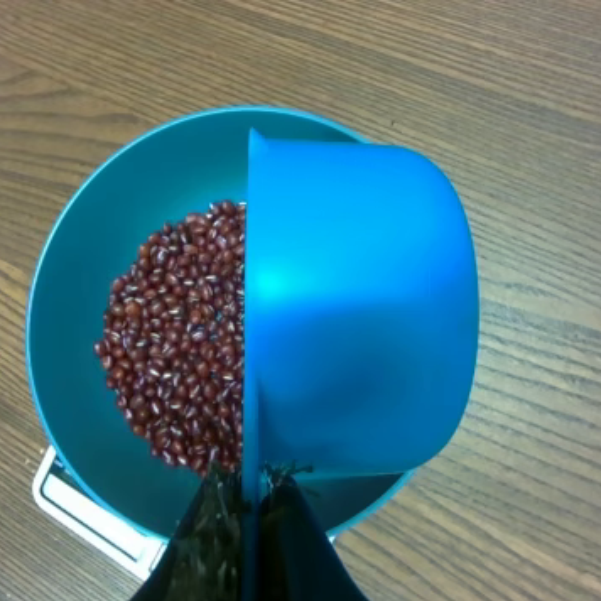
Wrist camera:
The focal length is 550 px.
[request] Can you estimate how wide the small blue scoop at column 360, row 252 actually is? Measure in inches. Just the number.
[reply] 1.8
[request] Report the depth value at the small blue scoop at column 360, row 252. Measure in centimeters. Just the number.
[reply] 10.2
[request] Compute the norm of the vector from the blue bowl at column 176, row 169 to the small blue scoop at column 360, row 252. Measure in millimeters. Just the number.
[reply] 157
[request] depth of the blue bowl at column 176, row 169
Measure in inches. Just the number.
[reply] 9.5
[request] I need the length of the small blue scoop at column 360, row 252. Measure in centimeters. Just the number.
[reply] 7.1
